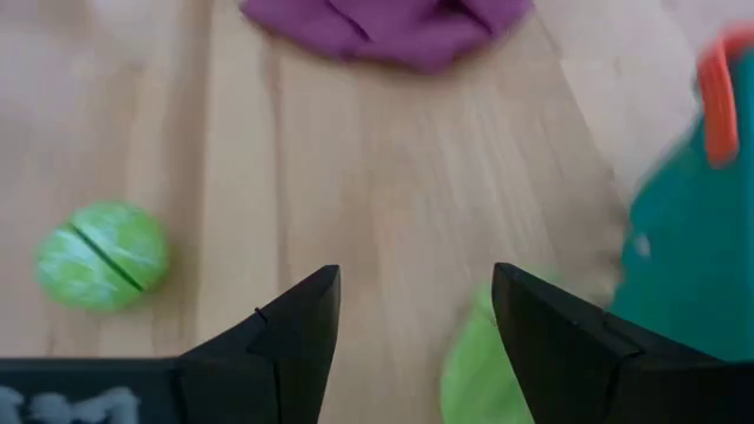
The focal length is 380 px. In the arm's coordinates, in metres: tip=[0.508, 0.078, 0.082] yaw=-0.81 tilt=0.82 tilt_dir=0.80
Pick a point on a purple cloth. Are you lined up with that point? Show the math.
Purple cloth: at (417, 33)
Going straight down, the gripper lands at: (406, 330)
Error right in the picture ≈ 0.012 m
Error up in the picture ≈ 0.179 m
Picture right, in the arm's axes = (cos(yaw), sin(yaw)) = (cos(-0.81), sin(-0.81)) = (0.689, -0.724)
Picture up, in the arm's axes = (-sin(yaw), cos(yaw)) = (0.724, 0.689)
Move = error right × picture right + error up × picture up = 0.012 × (0.689, -0.724) + 0.179 × (0.724, 0.689) = (0.138, 0.115) m
New position = tip + move = (0.508, 0.078) + (0.138, 0.115) = (0.646, 0.193) m
Length of the move = √(0.138² + 0.115²) = 0.180 m
Lined up (within 0.02 m)? 0.180 ≥ 0.02, so no
